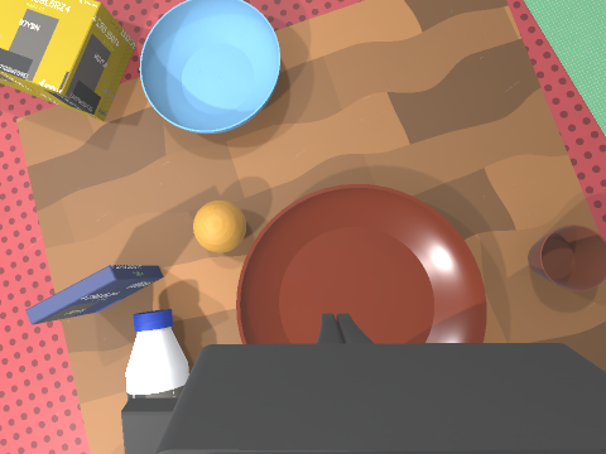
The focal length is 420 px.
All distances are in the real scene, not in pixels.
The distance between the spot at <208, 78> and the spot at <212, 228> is 0.145 m.
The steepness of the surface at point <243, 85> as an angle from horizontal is 0°.
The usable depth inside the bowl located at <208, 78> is 0.029 m.
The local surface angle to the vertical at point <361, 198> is 50°.
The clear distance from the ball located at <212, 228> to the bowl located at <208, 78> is 0.055 m.
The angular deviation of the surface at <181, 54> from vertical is 60°.
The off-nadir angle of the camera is 6°.
